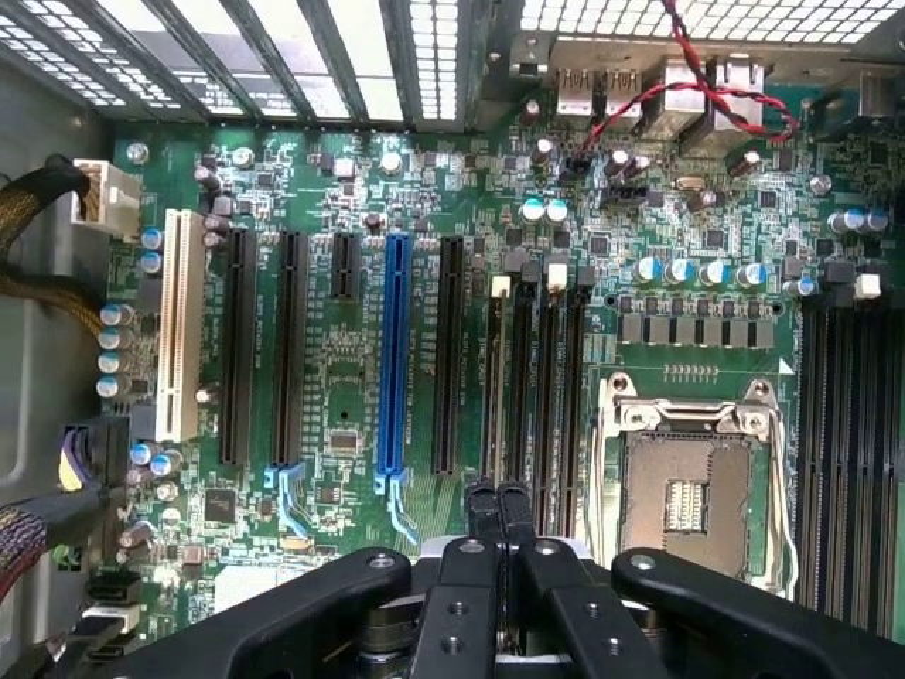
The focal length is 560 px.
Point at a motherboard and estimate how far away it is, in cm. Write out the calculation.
Position in the image: (365, 324)
Opposite edges: (99, 382), (806, 337)
Size in the image = √((806 − 99)² + (382 − 337)²) = 708 px
Actual size ≈ 27.3 cm
Distance from the camera = focal length × actual size / size in the image = 560 × 27.3 / 708 = 21.6 cm
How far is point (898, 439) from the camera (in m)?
0.214
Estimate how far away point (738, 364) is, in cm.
21.7
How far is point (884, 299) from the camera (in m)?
0.201
